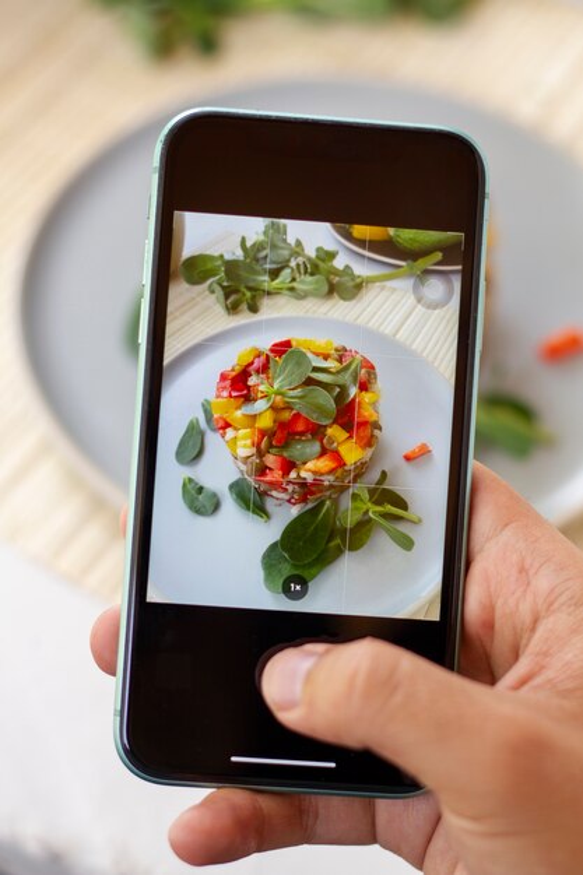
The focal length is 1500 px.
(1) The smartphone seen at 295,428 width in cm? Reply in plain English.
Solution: 7.5 cm, roughly.
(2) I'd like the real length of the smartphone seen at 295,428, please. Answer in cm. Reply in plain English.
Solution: Approximately 15.1 cm.
